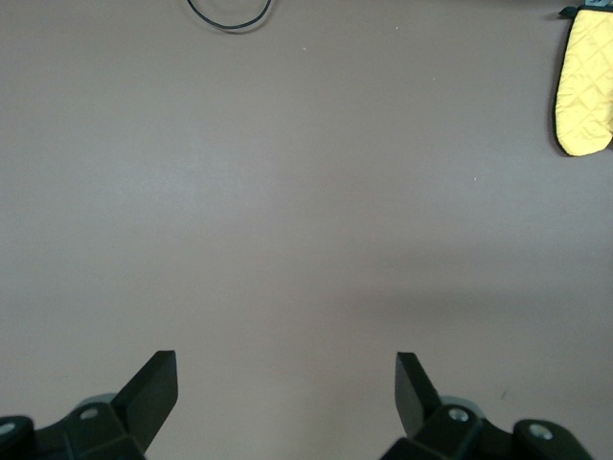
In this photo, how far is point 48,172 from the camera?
61.4 cm

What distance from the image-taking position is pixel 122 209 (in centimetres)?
61.8

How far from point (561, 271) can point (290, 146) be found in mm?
509

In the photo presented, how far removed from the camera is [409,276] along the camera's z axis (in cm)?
62.7

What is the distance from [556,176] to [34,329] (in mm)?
925

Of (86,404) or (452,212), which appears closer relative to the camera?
(86,404)

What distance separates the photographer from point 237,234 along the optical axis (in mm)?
621

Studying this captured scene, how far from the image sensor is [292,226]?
0.62m

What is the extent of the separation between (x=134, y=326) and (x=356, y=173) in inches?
17.97

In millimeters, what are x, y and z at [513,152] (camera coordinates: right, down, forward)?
(343, -136, 618)

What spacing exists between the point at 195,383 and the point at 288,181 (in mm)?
381

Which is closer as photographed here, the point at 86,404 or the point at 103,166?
the point at 86,404

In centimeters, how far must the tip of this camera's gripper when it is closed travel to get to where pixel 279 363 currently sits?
49.8

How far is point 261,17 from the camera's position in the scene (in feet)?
1.98

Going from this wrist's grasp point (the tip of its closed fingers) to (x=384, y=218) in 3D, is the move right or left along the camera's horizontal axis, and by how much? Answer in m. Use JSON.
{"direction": "right", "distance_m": 0.136}

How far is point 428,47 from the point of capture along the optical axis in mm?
608

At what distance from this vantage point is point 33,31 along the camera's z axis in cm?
60.1

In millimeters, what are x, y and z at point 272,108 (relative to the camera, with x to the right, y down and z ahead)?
(-61, -206, 611)

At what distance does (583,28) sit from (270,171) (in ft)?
1.83

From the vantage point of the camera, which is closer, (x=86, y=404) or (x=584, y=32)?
(x=86, y=404)

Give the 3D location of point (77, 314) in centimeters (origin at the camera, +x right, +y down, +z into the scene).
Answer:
(-39.7, 13.8, 62.8)

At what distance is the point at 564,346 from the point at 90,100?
906 millimetres

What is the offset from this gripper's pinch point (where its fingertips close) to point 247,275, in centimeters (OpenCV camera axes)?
(-9.4, 0.7, 46.1)

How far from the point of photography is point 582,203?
0.62 metres

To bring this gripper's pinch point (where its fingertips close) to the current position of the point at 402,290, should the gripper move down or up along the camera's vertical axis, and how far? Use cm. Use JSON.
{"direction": "down", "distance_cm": 3.4}
